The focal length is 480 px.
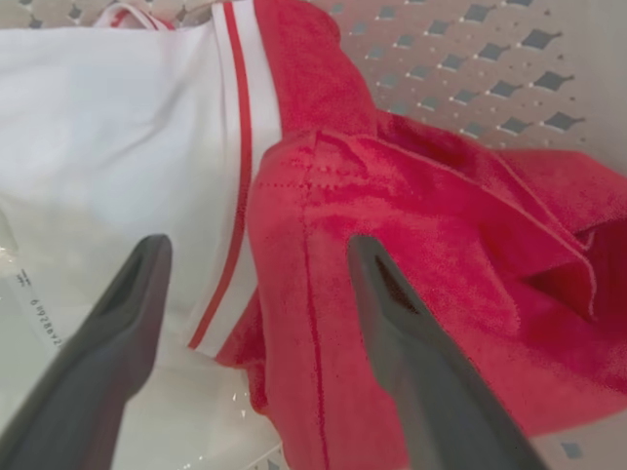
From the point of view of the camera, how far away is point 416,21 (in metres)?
0.156

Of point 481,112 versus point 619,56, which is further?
point 481,112

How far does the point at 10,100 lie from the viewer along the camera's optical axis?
0.138 meters

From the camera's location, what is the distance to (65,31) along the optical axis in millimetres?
140

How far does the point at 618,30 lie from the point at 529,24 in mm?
23

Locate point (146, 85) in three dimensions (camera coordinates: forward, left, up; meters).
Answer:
(0.152, 0.055, 0.049)

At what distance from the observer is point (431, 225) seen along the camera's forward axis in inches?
4.99

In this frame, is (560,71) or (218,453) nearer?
(560,71)

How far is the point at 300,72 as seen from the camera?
0.152 m

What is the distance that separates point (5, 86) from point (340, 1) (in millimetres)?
113

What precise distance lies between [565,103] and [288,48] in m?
0.086

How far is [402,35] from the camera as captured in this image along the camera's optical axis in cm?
16.4

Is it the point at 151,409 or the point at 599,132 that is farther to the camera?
the point at 151,409

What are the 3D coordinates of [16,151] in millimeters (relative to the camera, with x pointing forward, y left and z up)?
(140, 92, 26)

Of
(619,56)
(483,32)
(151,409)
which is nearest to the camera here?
(619,56)

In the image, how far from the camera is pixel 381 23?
0.540 feet

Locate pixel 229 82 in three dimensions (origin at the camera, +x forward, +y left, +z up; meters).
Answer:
(0.150, 0.027, 0.049)

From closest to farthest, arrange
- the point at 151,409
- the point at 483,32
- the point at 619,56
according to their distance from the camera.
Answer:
1. the point at 619,56
2. the point at 483,32
3. the point at 151,409

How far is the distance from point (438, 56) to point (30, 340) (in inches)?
7.21

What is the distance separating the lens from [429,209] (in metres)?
0.127

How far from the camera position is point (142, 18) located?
0.150m

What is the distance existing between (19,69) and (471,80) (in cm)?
14.3

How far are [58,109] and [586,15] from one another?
0.151 m
